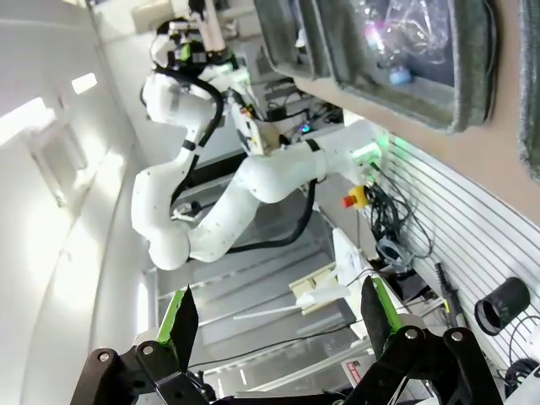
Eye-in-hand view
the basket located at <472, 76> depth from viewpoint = 10 inches.
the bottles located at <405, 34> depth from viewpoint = 12 inches.
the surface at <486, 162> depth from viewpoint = 13 inches.
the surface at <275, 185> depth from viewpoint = 31 inches.
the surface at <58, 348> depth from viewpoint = 62 inches.
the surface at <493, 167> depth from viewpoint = 12 inches.
